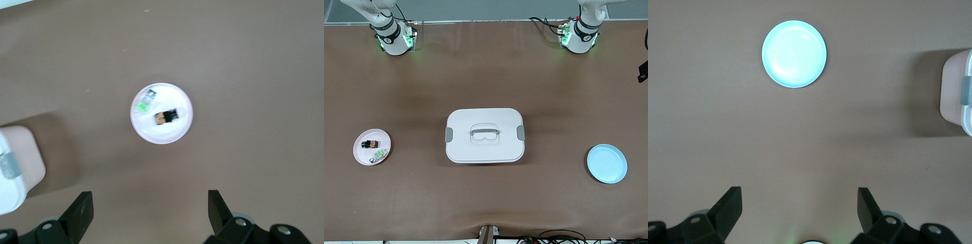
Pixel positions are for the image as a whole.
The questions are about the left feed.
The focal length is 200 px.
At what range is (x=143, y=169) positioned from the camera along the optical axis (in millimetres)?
639

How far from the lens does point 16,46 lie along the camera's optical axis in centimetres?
59.4

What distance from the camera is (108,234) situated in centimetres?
68.0

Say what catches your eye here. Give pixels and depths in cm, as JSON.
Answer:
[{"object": "orange switch", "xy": [166, 116], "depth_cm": 60.3}, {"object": "white lidded box", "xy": [15, 168], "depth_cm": 49.5}, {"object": "small pink plate", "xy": [151, 136], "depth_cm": 61.4}]

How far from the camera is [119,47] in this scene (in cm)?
58.4

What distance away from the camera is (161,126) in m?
0.611

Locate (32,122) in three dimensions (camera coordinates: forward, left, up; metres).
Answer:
(0.629, 0.423, 0.000)

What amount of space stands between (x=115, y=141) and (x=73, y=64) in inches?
10.66

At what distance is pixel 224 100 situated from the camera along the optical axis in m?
0.596

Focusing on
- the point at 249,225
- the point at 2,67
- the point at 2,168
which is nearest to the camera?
the point at 249,225

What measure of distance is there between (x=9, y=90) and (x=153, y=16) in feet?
1.658

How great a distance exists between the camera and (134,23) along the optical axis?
0.572 metres

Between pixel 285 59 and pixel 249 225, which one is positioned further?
pixel 285 59

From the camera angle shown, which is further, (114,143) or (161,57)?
(114,143)

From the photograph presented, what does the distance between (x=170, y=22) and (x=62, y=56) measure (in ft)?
1.126

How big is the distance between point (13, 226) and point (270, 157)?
2.983 ft

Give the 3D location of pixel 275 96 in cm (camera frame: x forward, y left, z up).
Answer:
(58.8, -34.0, 8.0)

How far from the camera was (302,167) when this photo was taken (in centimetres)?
61.8
